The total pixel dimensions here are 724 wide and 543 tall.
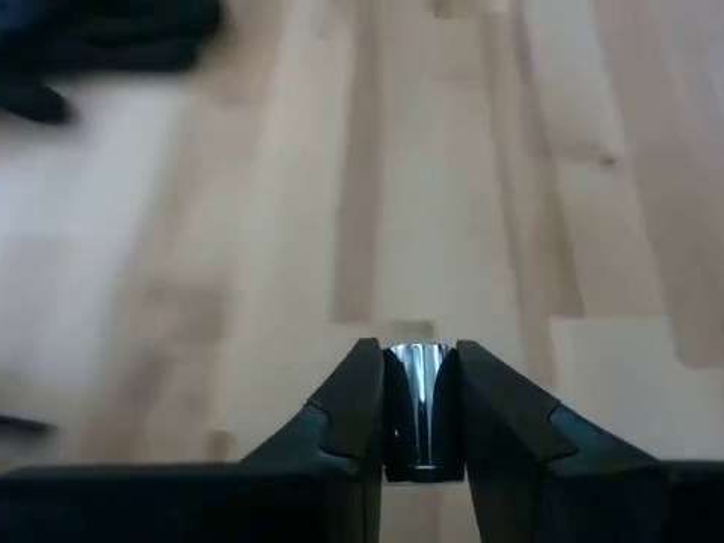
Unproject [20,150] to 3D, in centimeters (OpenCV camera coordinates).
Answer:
(-19.4, -6.9, 28.0)

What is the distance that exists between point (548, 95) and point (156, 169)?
0.199 metres

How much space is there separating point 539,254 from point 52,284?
0.221 metres

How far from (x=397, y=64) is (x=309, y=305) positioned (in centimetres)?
14.2

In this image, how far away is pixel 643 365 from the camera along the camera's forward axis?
16.9 centimetres

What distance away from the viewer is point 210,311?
0.689 feet

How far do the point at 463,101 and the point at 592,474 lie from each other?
0.220 meters

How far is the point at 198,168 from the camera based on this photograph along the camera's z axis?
0.819ft

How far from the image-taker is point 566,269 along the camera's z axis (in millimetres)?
190

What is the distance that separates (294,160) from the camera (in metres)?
0.240

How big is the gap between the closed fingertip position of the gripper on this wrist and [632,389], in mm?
101

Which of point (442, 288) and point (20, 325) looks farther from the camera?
point (20, 325)

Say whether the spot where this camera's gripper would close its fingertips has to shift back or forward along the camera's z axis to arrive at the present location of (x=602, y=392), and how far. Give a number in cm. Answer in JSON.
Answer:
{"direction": "forward", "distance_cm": 5.8}

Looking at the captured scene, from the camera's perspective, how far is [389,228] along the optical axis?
0.213m

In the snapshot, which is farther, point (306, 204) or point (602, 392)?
point (306, 204)

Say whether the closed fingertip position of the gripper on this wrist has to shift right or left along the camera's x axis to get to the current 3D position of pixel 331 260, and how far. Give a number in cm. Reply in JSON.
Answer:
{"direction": "left", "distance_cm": 2.6}

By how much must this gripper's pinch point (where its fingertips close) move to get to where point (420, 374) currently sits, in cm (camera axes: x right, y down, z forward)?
(-0.2, 0.0, -1.7)

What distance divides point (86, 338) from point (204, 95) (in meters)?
0.144

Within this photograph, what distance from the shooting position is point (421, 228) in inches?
8.28

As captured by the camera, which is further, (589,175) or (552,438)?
(589,175)

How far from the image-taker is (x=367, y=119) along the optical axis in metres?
0.245

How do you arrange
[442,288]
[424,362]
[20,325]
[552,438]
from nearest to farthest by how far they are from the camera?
[552,438] < [424,362] < [442,288] < [20,325]

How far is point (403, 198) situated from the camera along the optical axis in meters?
0.219

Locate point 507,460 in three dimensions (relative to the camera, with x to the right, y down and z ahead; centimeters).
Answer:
(2.0, 2.7, 6.8)

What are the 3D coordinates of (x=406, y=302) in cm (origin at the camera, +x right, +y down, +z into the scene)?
(1.8, 1.2, 19.6)

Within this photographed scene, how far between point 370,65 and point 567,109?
10.5cm

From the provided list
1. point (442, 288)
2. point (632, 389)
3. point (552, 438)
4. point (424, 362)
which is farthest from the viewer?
point (442, 288)
